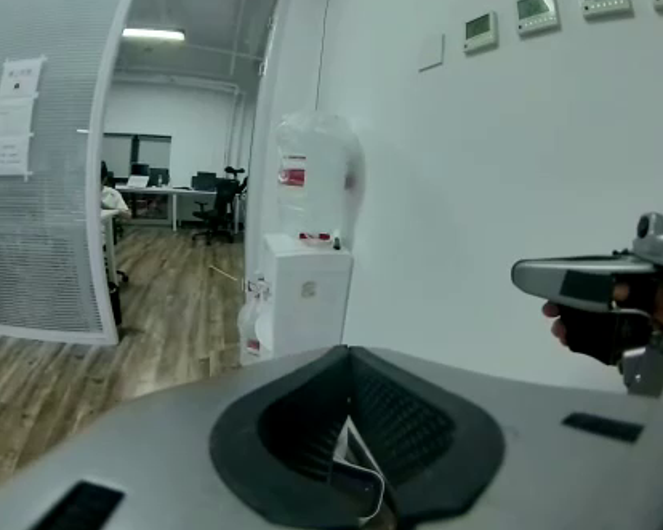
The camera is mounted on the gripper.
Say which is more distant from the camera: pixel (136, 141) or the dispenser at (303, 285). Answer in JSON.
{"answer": "pixel (136, 141)"}
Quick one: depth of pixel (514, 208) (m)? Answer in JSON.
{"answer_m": 0.365}
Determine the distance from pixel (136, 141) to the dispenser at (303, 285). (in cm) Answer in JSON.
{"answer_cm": 497.4}
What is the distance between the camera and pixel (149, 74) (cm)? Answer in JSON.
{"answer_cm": 284.6}
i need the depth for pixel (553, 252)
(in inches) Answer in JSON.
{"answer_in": 12.3}
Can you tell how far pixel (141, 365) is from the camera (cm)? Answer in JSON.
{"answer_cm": 119.5}
